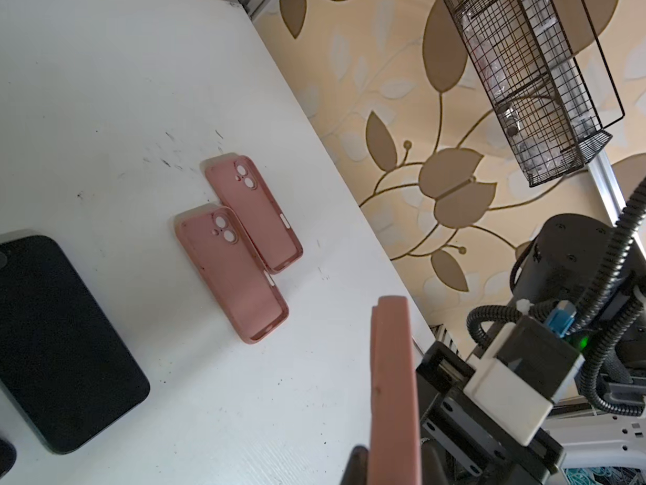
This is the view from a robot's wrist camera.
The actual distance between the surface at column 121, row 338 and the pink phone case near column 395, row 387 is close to 31 cm.
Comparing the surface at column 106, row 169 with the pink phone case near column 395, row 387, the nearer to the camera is the pink phone case near column 395, row 387.
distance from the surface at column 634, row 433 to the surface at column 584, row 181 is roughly 39 cm
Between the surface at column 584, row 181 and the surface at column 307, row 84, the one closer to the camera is the surface at column 584, row 181.
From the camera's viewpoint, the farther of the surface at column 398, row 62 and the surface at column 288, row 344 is the surface at column 398, row 62.
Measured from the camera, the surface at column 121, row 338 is 33 cm away.
